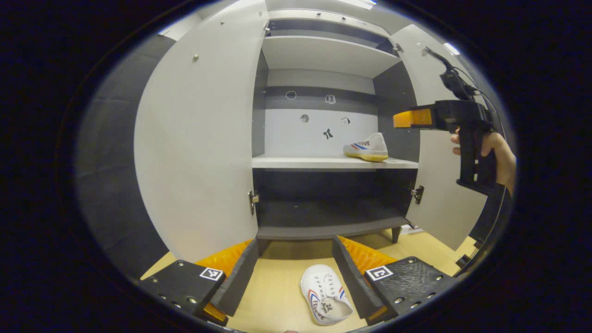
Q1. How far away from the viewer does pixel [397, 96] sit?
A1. Looks like 372 mm.

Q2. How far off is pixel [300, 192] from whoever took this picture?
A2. Maybe 569 mm.

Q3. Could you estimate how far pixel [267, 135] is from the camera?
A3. 539 mm, roughly.

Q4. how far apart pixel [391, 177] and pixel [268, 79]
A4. Somewhere around 642 mm.

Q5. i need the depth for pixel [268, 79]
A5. About 496 mm from the camera.

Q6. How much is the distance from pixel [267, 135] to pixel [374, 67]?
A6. Estimated: 561 mm.

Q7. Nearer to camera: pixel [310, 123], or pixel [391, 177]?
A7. Going with pixel [391, 177].

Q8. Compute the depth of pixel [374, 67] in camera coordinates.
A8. The depth is 407 mm.

